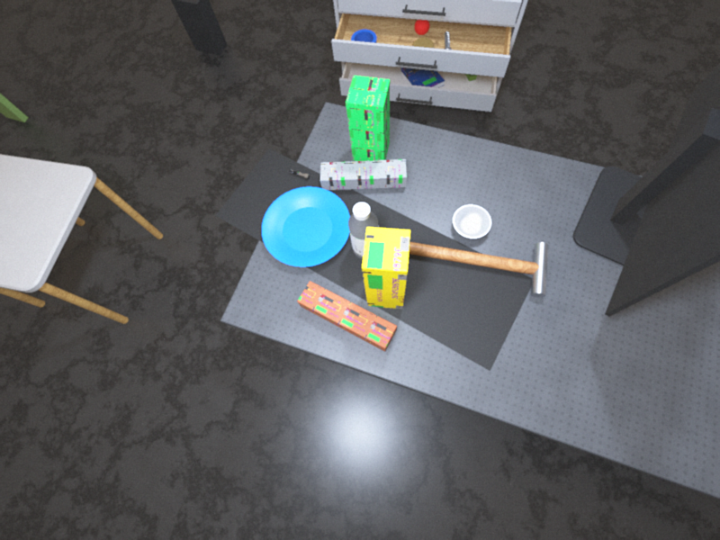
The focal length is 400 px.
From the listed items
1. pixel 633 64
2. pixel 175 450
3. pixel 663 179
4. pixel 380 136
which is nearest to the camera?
pixel 663 179

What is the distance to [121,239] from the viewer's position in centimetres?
176.0

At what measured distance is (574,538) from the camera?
1.265m

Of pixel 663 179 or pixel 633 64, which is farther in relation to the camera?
pixel 633 64

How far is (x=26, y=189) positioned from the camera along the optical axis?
51.94 inches

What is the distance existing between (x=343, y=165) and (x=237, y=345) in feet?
3.085

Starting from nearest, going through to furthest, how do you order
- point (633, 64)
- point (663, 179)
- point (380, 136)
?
point (663, 179) < point (380, 136) < point (633, 64)

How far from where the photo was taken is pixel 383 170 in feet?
2.943

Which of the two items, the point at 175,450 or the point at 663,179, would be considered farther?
the point at 175,450

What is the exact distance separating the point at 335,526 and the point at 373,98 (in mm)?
1288

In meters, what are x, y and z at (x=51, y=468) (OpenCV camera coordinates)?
(-1.093, 0.704, 1.436)

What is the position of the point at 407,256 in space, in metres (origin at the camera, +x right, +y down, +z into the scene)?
(0.074, -0.022, 0.634)

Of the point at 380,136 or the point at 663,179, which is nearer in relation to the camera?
the point at 663,179

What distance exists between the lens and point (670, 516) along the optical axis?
4.167 feet

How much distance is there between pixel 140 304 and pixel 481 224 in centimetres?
140.4

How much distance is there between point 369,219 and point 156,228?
137.4 cm

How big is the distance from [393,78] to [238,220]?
4.143ft

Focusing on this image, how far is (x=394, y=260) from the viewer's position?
63.3cm

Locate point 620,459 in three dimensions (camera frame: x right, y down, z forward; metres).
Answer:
(0.451, 0.328, 0.701)

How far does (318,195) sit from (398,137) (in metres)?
0.250

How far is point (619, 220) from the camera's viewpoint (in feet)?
2.757

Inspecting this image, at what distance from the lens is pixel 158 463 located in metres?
1.420

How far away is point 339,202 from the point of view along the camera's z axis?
0.898m
